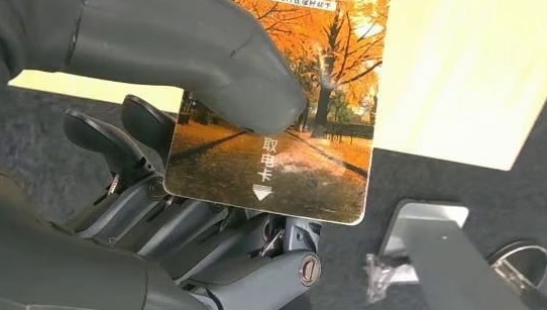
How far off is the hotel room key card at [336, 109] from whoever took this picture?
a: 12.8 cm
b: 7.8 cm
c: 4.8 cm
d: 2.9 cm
a
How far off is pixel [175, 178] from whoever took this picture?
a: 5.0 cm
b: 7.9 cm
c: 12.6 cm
c
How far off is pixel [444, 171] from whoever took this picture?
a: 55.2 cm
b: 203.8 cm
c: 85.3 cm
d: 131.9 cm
d
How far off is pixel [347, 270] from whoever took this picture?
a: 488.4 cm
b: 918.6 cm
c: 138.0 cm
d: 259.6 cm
c
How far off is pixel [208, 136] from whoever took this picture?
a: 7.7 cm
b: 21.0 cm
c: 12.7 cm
c
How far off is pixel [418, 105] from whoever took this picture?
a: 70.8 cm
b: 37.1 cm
b
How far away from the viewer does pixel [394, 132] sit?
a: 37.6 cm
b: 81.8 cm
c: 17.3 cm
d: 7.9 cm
a
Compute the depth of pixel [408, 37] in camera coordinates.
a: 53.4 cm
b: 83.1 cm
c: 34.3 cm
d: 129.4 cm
c
